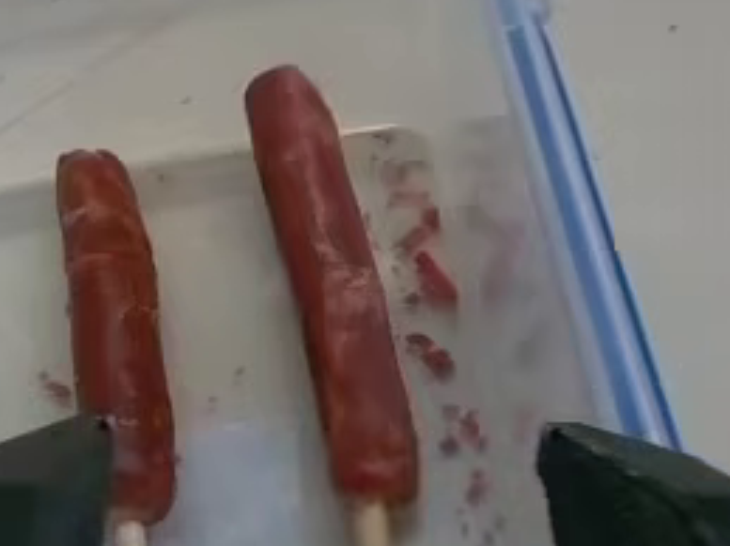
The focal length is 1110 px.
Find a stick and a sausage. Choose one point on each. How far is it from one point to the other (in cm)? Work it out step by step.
Stick: at (131, 538), depth: about 17.9 cm
Sausage: at (362, 406), depth: about 17.6 cm
Gap across the image: about 4.3 cm
Depth gap = 17.9 - 17.6 = 0.3 cm
Distance = sqrt(gap across the image^2 + depth gap^2) = sqrt(4.3^2 + 0.3^2) = 4.3 cm
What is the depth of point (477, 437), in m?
0.187
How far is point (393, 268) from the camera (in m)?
0.212
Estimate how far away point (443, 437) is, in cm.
18.8
